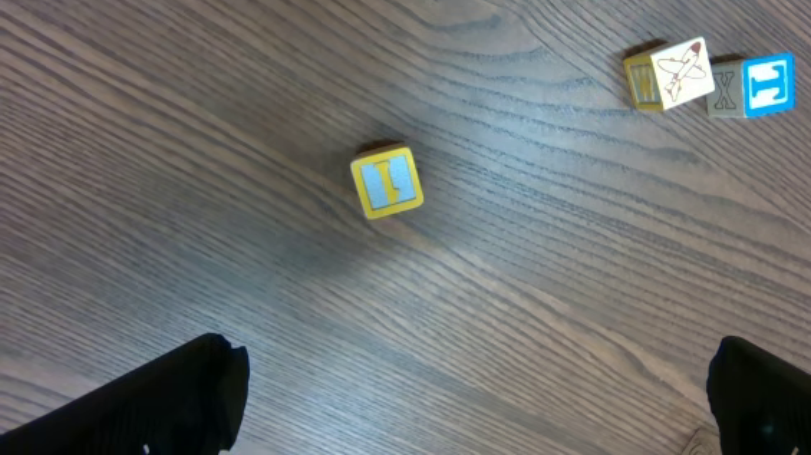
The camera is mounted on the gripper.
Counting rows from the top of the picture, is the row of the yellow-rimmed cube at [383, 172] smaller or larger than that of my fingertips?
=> The row number is smaller for the yellow-rimmed cube at [383, 172].
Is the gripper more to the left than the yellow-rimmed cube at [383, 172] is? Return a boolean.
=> false
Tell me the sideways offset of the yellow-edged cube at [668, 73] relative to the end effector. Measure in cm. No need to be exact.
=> Looks like 11 cm to the right.
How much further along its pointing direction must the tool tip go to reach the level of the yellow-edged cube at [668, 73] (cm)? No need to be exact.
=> Looks like 17 cm.
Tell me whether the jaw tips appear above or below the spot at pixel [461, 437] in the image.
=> The jaw tips appear above the spot at pixel [461, 437] in the image.
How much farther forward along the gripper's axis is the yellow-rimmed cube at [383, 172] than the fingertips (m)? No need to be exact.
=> Still 0.14 m.
